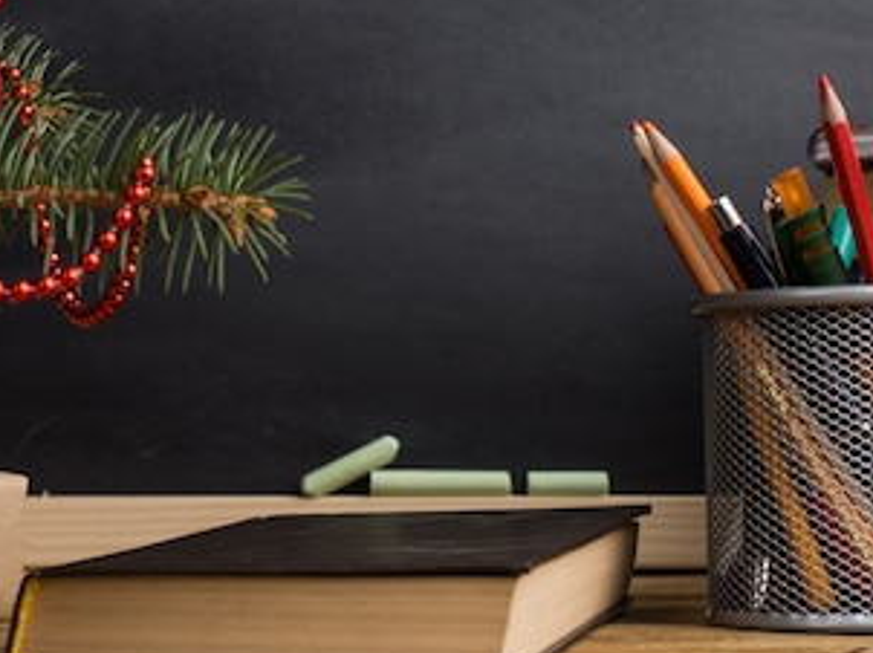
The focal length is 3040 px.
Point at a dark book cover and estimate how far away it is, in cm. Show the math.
Position in the image: (365, 544)
Endpoints: (36, 573), (643, 509)
Size in pixels = sqrt((643 - 36)**2 + (573 - 509)**2) = 610 px
Actual size ~ 18.0 cm
Depth = focal length * actual size / size in pixels = 3040 * 18.0 / 610 = 89.7 cm
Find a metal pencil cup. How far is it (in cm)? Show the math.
Position in the image: (842, 457)
Endpoints: (833, 287), (851, 631)
Size in pixels = sqrt((851 - 833)**2 + (631 - 287)**2) = 344 px
Actual size ~ 10.9 cm
Depth = focal length * actual size / size in pixels = 3040 * 10.9 / 344 = 96.3 cm
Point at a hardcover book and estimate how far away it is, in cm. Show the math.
Position in the image: (333, 599)
Endpoints: (10, 628), (628, 576)
Size in pixels = sqrt((628 - 10)**2 + (628 - 576)**2) = 620 px
Actual size ~ 17.2 cm
Depth = focal length * actual size / size in pixels = 3040 * 17.2 / 620 = 84.3 cm
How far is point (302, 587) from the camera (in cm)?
84.0
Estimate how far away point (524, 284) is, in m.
1.195
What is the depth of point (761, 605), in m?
0.969
